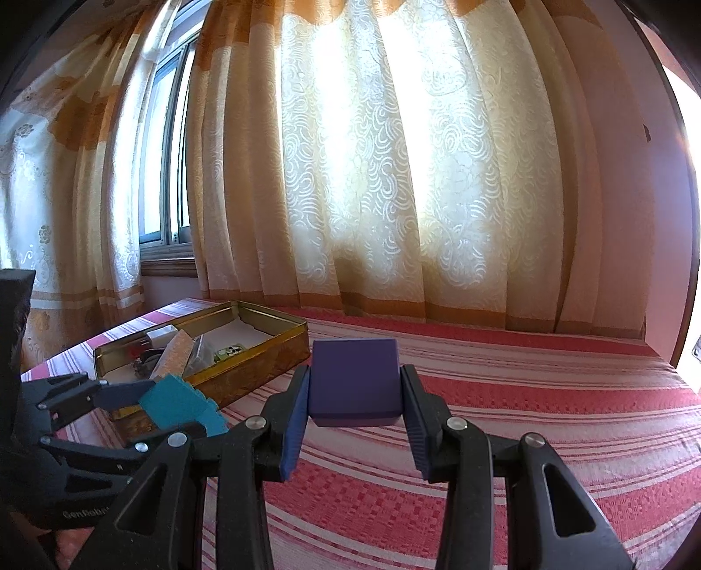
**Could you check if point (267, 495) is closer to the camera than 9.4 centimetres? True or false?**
False.

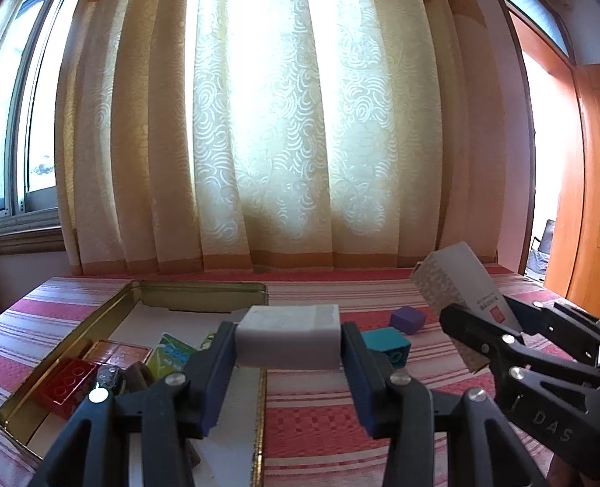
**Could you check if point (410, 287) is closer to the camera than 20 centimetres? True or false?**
False.

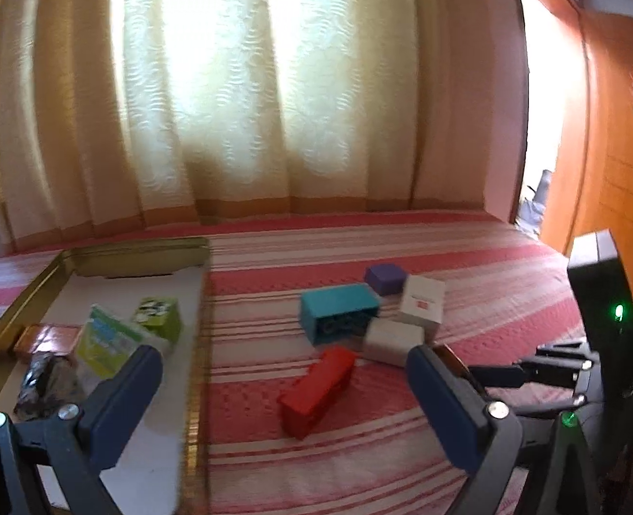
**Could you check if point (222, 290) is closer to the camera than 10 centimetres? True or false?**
False.

